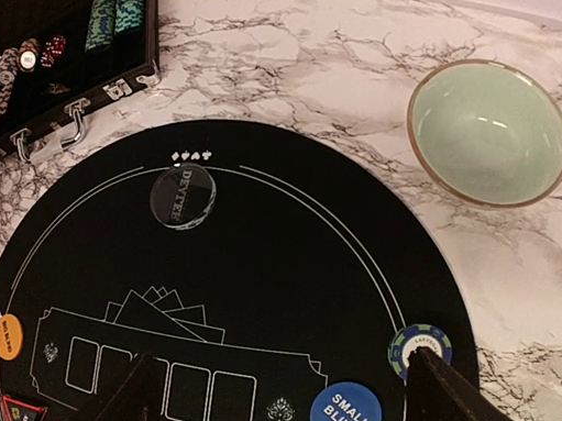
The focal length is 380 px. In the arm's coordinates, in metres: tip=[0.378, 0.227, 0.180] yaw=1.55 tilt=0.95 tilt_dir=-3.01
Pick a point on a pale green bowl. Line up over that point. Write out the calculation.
Pale green bowl: at (488, 132)
Where the gripper would land: (333, 366)
Gap right in the picture ≈ 0.135 m
Gap up in the picture ≈ 0.155 m
Picture right, in the arm's axes = (cos(yaw), sin(yaw)) = (cos(1.55), sin(1.55)) = (0.021, 1.000)
Picture up, in the arm's axes = (-sin(yaw), cos(yaw)) = (-1.000, 0.021)
Move = gap right × picture right + gap up × picture up = 0.135 × (0.021, 1.000) + 0.155 × (-1.000, 0.021) = (-0.152, 0.138) m
Target = tip + move = (0.378, 0.227) + (-0.152, 0.138) = (0.226, 0.365) m
Length of the move = √((-0.152)² + 0.138²) = 0.205 m
Already lined up (within 0.02 m)? 0.205 ≥ 0.02, so no
